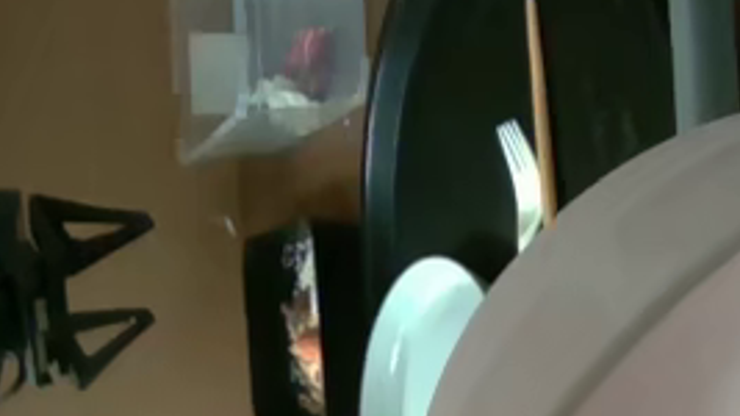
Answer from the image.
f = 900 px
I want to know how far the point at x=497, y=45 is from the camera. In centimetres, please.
Close to 47.9 centimetres.
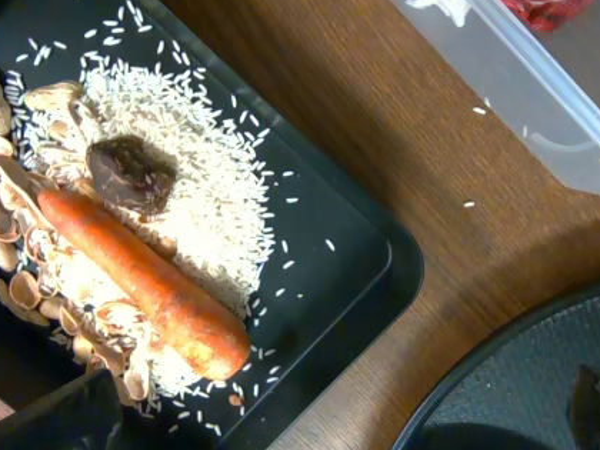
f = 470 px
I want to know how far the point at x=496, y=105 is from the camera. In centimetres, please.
Close to 23.4 centimetres.
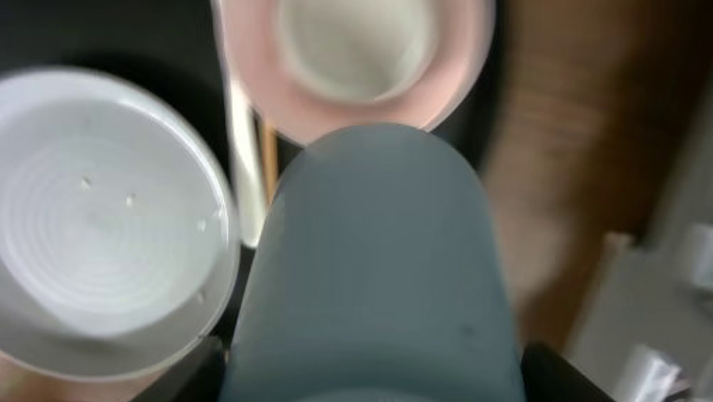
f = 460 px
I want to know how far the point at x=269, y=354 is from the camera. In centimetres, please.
Close to 7.4 centimetres.
